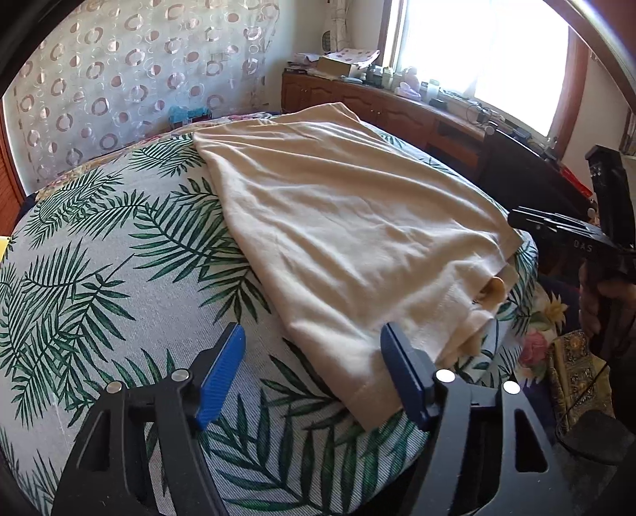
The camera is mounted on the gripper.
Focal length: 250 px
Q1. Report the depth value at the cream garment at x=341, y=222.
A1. 174 mm

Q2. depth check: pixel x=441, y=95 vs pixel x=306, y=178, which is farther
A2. pixel x=441, y=95

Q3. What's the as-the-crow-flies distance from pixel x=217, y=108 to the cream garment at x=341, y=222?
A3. 2028 mm

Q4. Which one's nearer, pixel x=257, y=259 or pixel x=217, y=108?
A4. pixel x=257, y=259

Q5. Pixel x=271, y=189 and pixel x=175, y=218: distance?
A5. 86 mm

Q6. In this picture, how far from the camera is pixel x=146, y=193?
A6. 203 mm

